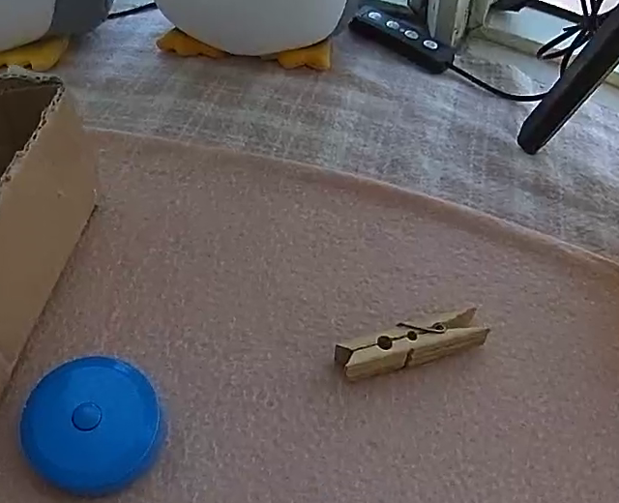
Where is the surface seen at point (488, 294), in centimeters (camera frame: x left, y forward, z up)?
(-7.6, 24.3, -1.5)

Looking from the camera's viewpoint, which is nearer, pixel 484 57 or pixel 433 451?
pixel 433 451

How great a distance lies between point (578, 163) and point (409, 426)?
7.64 inches

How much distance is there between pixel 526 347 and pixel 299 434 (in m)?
0.100

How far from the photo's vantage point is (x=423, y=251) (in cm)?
25.6

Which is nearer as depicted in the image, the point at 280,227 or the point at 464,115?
the point at 280,227

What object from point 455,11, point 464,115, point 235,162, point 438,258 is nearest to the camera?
point 438,258

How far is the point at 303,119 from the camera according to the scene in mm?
312

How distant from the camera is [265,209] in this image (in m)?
0.265

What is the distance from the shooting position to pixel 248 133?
0.993ft

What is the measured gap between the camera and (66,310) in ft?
0.738

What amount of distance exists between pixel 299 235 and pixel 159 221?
0.202ft

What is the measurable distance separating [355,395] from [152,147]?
0.160 meters

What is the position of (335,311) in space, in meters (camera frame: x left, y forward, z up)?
(-0.010, 0.232, -0.023)

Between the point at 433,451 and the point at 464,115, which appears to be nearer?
the point at 433,451

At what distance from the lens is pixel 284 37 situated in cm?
32.7

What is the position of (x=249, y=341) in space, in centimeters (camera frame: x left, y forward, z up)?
(2.3, 22.1, -3.4)

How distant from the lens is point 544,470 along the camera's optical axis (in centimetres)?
19.6

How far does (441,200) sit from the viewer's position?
27.2 centimetres

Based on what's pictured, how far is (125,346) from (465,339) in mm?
129

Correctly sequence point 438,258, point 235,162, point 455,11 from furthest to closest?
1. point 455,11
2. point 235,162
3. point 438,258

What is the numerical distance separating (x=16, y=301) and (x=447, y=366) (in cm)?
16.1

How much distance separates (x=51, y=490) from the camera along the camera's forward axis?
0.177 metres
